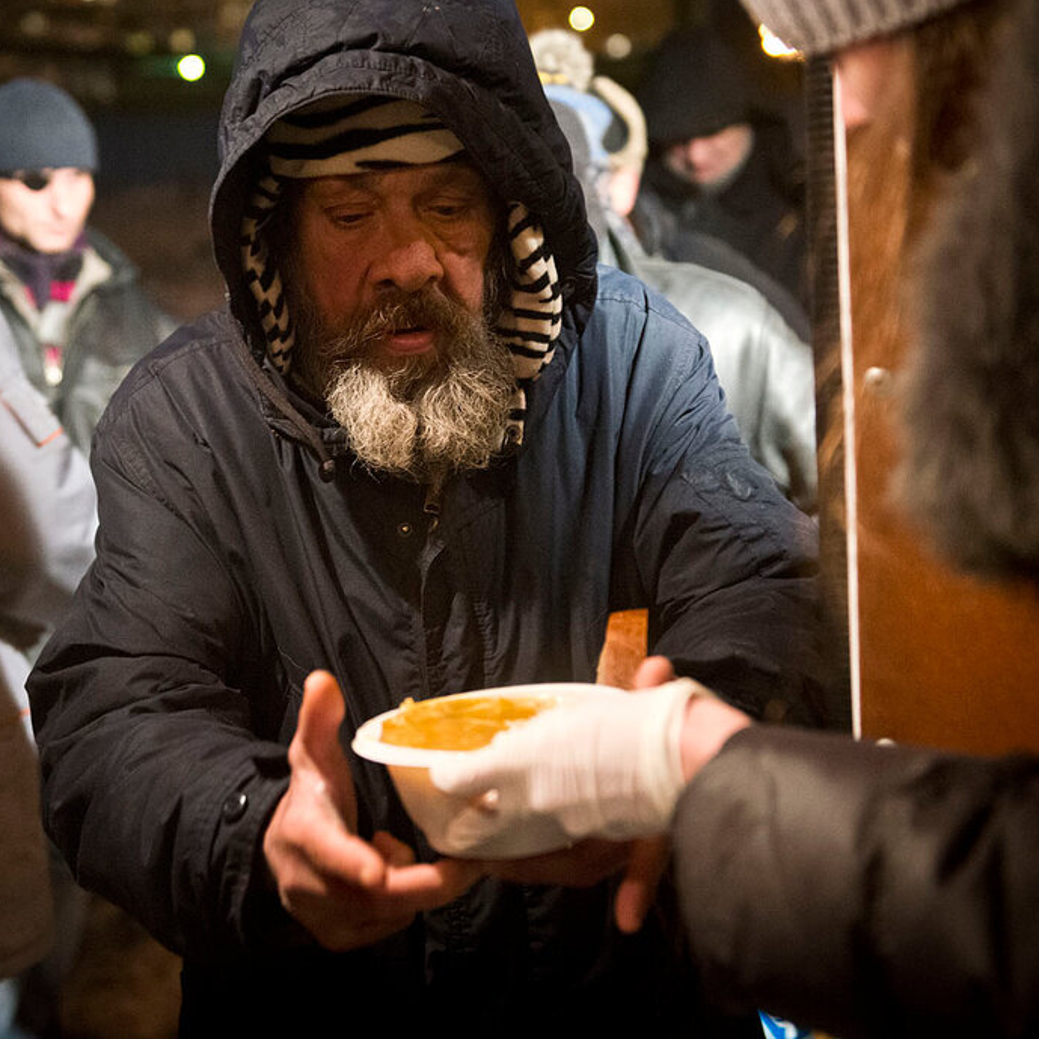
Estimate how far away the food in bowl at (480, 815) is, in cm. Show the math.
Edge pixels: (353, 749), (617, 690)
Real span ≈ 30.2 cm
Span in the image = √((617 − 353)² + (749 − 690)²) = 271 px
Focal length ≈ 1350 px
Depth = focal length × real span ÷ span in the image = 1350 × 30.2 ÷ 271 = 150.4 cm
